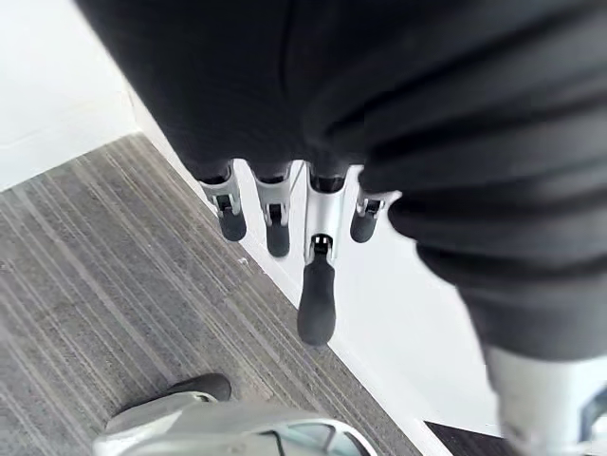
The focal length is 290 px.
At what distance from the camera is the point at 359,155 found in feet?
0.235

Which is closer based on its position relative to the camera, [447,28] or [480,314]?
[447,28]

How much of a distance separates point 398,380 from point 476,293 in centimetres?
51.2

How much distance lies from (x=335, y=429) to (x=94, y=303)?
20.84 inches

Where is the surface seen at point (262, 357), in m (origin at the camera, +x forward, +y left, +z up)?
(0.583, 0.100, -0.246)

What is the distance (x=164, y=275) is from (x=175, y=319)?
3.52 inches

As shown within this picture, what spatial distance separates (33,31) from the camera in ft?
1.225

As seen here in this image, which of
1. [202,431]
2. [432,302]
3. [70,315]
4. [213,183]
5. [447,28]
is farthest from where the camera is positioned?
[70,315]

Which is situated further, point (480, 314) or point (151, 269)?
point (151, 269)

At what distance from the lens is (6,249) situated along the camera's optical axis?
1.695 feet

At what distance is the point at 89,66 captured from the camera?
0.468 meters

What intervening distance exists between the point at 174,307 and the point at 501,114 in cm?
61.8

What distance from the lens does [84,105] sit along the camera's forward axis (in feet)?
1.698

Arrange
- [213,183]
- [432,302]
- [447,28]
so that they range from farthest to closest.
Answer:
[432,302], [213,183], [447,28]

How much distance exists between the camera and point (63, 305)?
0.516 metres

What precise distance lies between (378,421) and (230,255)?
0.475 meters

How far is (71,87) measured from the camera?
0.476 m

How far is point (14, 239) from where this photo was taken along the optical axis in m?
0.525

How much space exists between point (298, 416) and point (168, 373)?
434 mm

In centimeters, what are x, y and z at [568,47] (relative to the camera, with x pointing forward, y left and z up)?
(4.1, -3.7, 2.7)

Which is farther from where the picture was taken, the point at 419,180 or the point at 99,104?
the point at 99,104

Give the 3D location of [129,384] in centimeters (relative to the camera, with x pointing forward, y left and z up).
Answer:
(50.8, 32.1, -26.1)

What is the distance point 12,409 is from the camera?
453 mm
